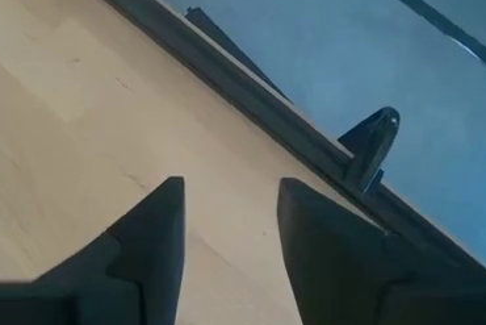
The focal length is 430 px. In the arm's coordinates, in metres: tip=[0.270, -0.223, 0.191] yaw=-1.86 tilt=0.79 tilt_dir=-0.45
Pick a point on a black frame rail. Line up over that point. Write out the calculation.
Black frame rail: at (201, 41)
Spot straight below the gripper: (156, 281)
Error right in the picture ≈ 0.027 m
Error up in the picture ≈ 0.180 m
Picture right, in the arm's axes = (cos(yaw), sin(yaw)) = (cos(-1.86), sin(-1.86)) = (-0.285, -0.958)
Picture up, in the arm's axes = (-sin(yaw), cos(yaw)) = (0.958, -0.285)
Move = error right × picture right + error up × picture up = 0.027 × (-0.285, -0.958) + 0.180 × (0.958, -0.285) = (0.165, -0.077) m
New position = tip + move = (0.270, -0.223) + (0.165, -0.077) = (0.435, -0.300) m
Length of the move = √(0.165² + (-0.077)²) = 0.182 m
Lined up already (within 0.02 m)? 0.182 ≥ 0.02, so no
